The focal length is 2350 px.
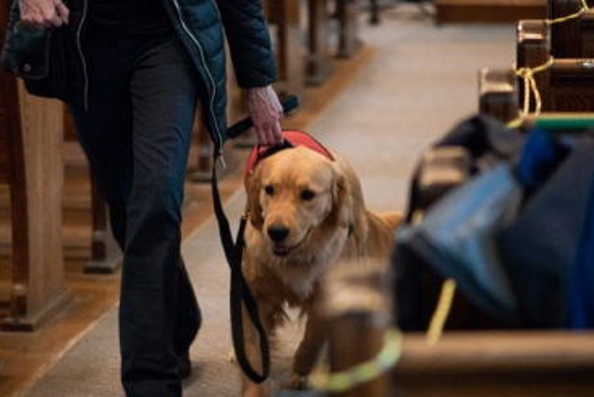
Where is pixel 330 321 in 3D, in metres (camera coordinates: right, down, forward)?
(0.03, 0.11, 2.12)

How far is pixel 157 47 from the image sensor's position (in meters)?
5.16

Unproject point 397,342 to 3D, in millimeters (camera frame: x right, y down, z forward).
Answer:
(93, 133, 2182)

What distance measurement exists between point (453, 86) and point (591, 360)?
34.0 feet

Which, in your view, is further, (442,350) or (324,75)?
(324,75)

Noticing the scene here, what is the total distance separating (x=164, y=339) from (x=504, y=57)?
861 centimetres

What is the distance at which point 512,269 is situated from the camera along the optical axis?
254 cm

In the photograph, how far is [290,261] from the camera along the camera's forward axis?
17.9 feet

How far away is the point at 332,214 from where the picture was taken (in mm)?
5487

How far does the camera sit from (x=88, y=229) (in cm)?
830

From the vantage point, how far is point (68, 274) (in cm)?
764

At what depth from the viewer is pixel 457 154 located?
111 inches

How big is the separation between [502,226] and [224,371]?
11.9 feet

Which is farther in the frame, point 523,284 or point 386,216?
point 386,216

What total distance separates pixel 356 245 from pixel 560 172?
9.85ft

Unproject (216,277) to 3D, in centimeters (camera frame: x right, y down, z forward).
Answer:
(-26, 25, 744)

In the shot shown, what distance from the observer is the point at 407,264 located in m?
2.77

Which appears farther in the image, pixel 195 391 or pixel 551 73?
pixel 195 391

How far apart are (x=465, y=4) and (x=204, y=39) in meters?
10.4

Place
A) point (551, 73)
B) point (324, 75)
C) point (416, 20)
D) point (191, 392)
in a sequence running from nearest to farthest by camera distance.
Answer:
point (551, 73) → point (191, 392) → point (324, 75) → point (416, 20)

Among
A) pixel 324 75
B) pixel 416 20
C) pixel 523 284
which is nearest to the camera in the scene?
pixel 523 284

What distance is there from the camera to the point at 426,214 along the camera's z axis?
2570 millimetres

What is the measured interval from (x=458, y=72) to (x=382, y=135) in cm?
242
